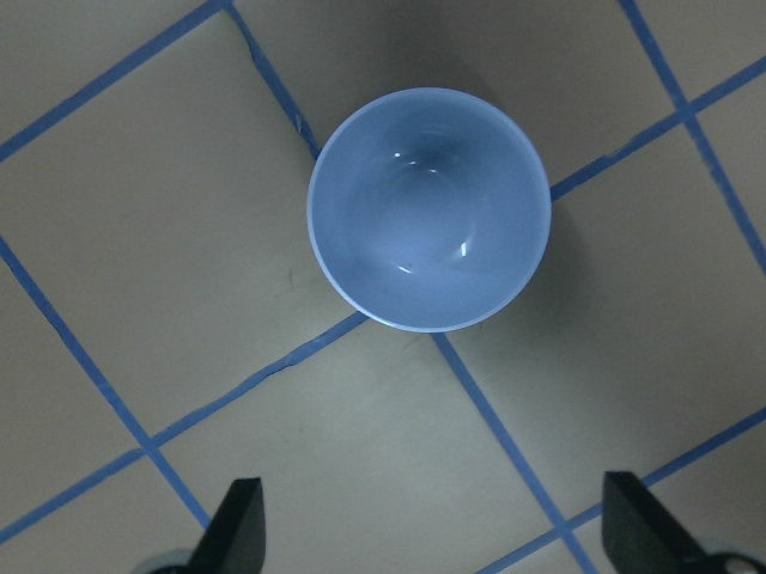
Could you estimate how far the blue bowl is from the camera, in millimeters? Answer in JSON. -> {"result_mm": 396}
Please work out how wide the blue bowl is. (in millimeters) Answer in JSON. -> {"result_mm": 147}
